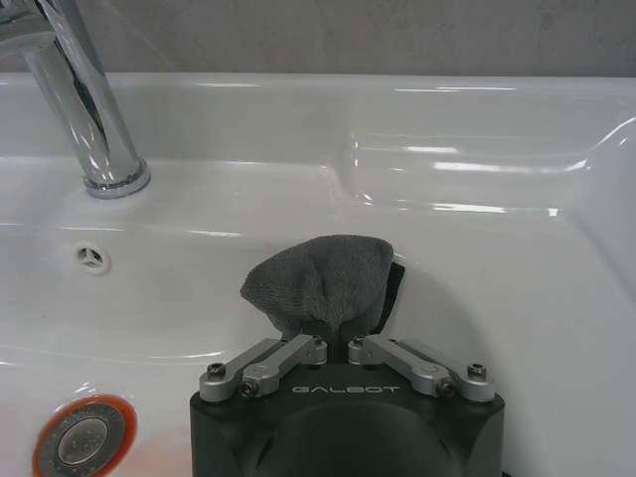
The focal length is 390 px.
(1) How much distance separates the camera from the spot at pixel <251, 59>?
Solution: About 12.2 in
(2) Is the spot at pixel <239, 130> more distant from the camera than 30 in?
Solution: Nope
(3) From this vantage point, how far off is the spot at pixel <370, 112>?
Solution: About 11.9 in
